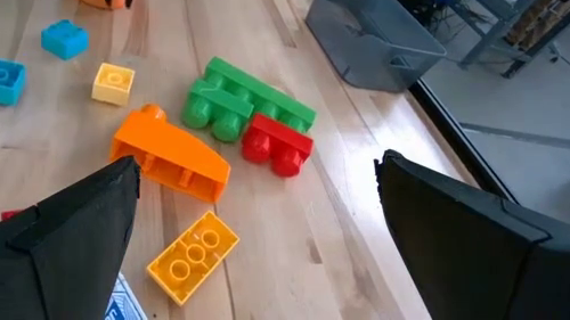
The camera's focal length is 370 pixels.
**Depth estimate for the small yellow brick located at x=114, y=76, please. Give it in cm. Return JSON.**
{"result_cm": 34.6}

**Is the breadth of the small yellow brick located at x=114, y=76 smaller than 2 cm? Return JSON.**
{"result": false}

